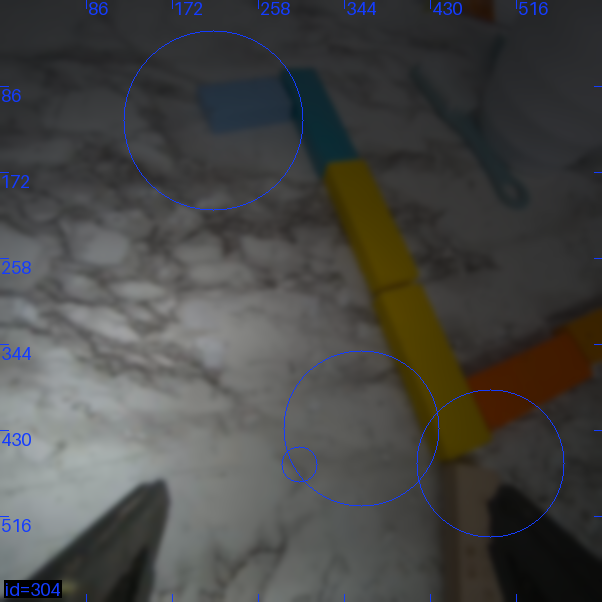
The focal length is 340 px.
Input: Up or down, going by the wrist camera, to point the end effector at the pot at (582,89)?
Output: Up.
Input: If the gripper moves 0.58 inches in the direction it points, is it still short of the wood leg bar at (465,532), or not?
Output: Yes.
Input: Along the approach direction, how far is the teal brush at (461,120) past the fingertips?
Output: About 10.9 inches.
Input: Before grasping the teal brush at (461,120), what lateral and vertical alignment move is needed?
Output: Right 4.9 inches / up 3.6 inches.
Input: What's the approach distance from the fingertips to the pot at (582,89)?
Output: About 7.7 inches.
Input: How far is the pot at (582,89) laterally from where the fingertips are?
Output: Right 6.7 inches.
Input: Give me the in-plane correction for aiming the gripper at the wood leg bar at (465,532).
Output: Right 2.6 inches / down 2.8 inches.
